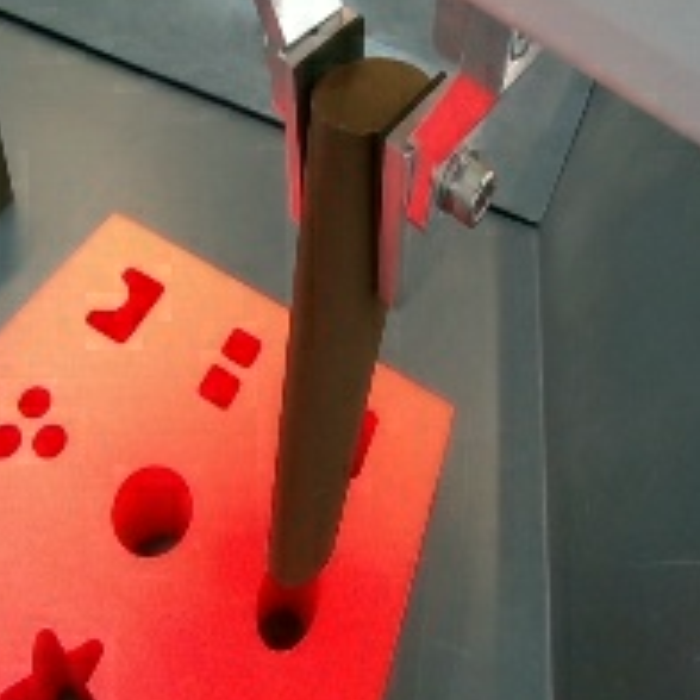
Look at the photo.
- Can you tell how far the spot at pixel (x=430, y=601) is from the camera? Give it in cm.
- Roughly 31.1 centimeters.
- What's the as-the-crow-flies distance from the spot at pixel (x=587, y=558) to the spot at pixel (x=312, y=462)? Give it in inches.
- About 8.0 inches.
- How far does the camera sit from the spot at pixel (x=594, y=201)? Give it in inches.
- 17.6 inches, roughly.
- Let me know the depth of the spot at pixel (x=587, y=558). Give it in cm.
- 31.3 centimeters.
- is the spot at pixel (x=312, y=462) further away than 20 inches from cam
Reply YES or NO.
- NO
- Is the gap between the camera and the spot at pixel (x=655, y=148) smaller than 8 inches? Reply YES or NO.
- NO
